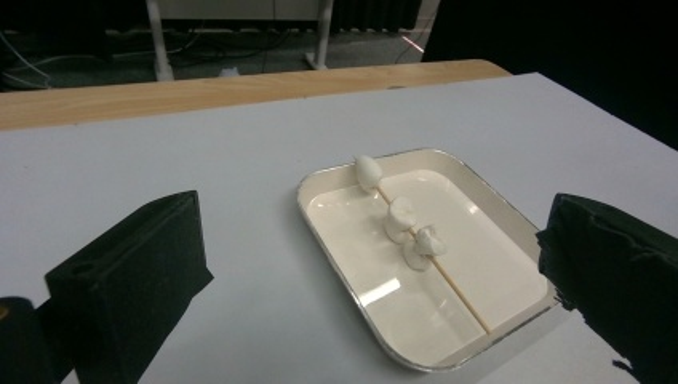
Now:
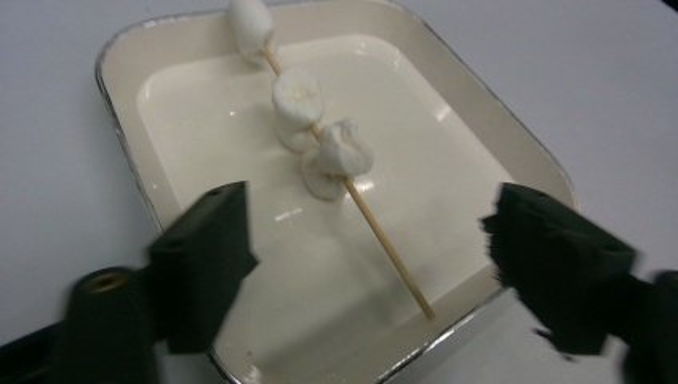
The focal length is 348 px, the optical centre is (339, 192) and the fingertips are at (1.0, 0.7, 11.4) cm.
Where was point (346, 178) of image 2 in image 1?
[432, 257]
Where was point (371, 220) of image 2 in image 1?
[449, 280]
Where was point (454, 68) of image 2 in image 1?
[485, 189]
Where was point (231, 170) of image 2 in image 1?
[362, 253]
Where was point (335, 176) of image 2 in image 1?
[425, 256]
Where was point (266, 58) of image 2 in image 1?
[377, 190]
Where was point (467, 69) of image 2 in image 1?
[493, 190]
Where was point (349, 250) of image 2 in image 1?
[435, 299]
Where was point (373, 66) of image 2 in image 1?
[432, 189]
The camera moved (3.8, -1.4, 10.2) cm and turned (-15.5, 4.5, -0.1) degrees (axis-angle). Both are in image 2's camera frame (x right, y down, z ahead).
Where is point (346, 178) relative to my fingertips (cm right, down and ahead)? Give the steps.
Same point in image 1: (432, 257)
Lens distortion: small
With the camera's turn undone = (432, 257) rotated by (15.5, -4.5, 0.1) degrees = (402, 162)
Disparity in x = 402 - 346 = 56 px
Pixels from centre = 402 - 339 = 63 px
Depth = (focal length × move right - pixels from centre × move ahead) / disparity = (348 × 3.8 - 63 × 10.2) / 56 = (1322.4 - 642.6) / 56 = 679.8 / 56 = 12.1 cm
Right of the camera = (x - centre x) × depth / focal length = (346 - 339) × 12.1 / 348 = 0.2 cm
Down from the camera = (y - centre y) × depth / focal length = (178 - 192) × 12.1 / 348 = -0.5 cm
From the fingertips = (right, down, depth) - fingertips = (0.2, -0.5, 12.1) - (1.0, 0.7, 11.4) = (-0.8, -1.2, 0.7) cm
Between the fingers? maybe
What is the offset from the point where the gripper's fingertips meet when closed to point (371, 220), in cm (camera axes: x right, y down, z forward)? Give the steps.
Same point in image 1: (449, 280)
Lens distortion: small
With the camera's turn undone = (449, 280) rotated by (15.5, -4.5, 0.1) degrees = (417, 183)
Disparity in x = 417 - 371 = 46 px
Pixels from centre = 417 - 339 = 78 px
Depth = (focal length × move right - pixels from centre × move ahead) / disparity = (348 × 3.8 - 78 × 10.2) / 46 = (1322.4 - 795.6) / 46 = 526.8 / 46 = 11.5 cm
Right of the camera = (x - centre x) × depth / focal length = (371 - 339) × 11.5 / 348 = 1.1 cm
Down from the camera = (y - centre y) × depth / focal length = (220 - 192) × 11.5 / 348 = 0.9 cm
From the fingertips = (right, down, depth) - fingertips = (1.1, 0.9, 11.5) - (1.0, 0.7, 11.4) = (0.1, 0.2, 0.1) cm
Between the fingers? yes
